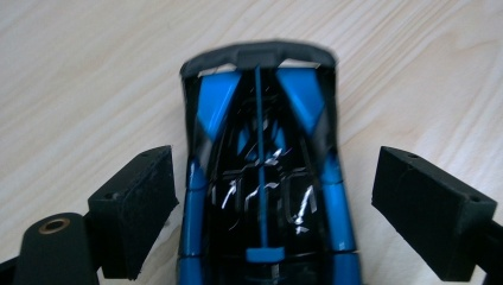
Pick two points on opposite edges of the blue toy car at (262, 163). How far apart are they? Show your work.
Physical size ~ 5.0 cm
Edge pixels: (188, 163), (338, 163)
Size in the image = 338 - 188 = 150 px
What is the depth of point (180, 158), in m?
0.135
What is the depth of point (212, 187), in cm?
8.5
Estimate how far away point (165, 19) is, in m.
0.179
